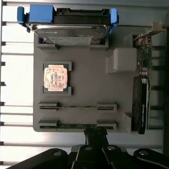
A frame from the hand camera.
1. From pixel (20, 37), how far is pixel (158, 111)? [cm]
approx. 31.1 cm
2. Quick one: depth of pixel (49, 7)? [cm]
approx. 20.8 cm
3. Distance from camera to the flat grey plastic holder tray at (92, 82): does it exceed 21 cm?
yes
